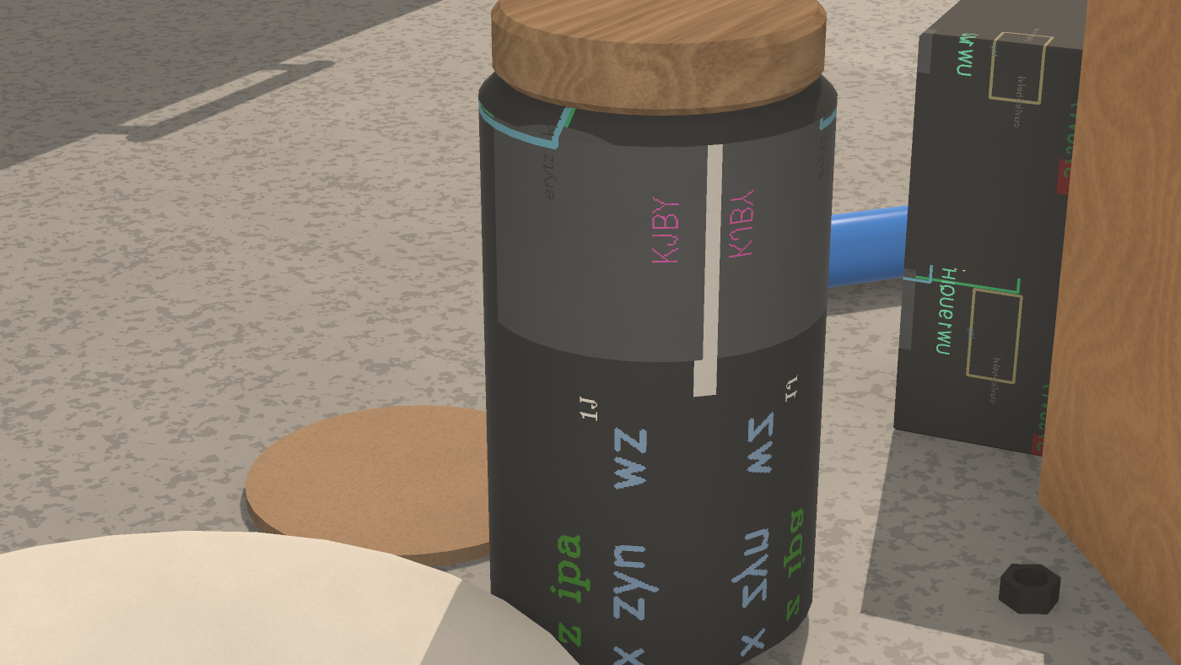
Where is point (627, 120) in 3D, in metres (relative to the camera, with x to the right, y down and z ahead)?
(0.007, -0.043, 0.401)

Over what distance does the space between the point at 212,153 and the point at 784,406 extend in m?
0.44

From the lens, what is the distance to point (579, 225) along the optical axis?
0.41m

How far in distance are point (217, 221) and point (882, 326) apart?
0.26 meters

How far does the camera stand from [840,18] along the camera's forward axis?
40.21 inches

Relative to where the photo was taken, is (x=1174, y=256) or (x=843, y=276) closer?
(x=1174, y=256)

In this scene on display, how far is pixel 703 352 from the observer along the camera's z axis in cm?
41.7

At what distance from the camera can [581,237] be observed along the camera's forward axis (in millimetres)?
410

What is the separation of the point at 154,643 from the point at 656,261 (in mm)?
152

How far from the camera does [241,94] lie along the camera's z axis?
89.5 centimetres

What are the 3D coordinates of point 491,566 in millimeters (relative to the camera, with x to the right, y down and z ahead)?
(-24, 56, 473)

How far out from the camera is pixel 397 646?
449mm

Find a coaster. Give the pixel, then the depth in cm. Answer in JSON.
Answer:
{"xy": [380, 483], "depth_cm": 53.7}

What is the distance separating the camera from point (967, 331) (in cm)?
55.4

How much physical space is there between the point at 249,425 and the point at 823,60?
9.19 inches

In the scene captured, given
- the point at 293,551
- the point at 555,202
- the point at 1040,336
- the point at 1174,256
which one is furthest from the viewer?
the point at 1040,336

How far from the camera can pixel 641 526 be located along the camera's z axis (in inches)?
17.03

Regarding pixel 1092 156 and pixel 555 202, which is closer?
pixel 555 202
